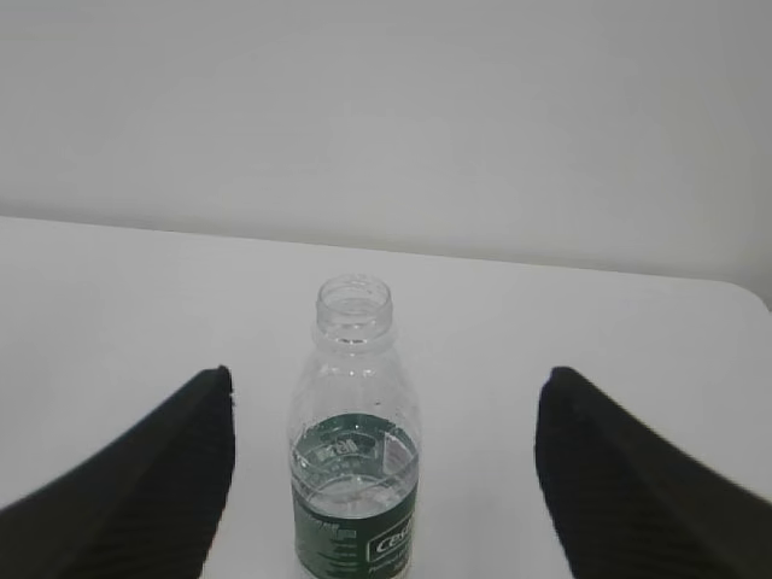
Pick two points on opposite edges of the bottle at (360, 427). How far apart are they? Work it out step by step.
True size ≈ 5.9 cm
Opposite edges: (288, 427), (419, 427)
Size in the image = 419 − 288 = 131 px
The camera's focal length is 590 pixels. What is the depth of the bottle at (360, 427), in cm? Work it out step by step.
Depth = focal length × true size ÷ size in the image = 590 × 5.9 ÷ 131 = 26.6 cm
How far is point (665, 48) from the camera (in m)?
0.439
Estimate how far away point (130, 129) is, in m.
0.541
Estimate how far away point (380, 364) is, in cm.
23.7
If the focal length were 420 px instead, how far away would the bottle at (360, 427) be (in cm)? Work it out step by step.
Depth = focal length × true size ÷ size in the image = 420 × 5.9 ÷ 131 = 18.9 cm
